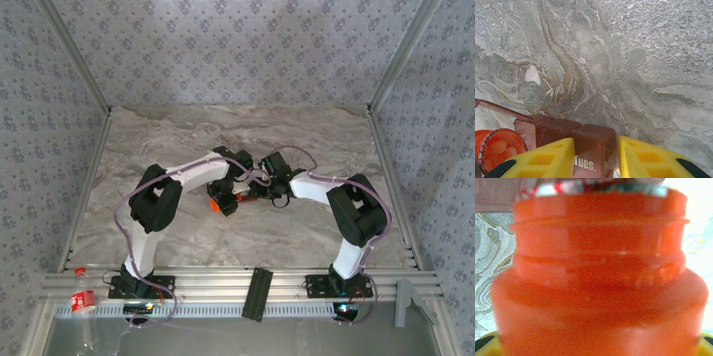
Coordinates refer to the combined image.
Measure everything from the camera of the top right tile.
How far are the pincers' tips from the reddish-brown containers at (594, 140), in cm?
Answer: 0.6 centimetres
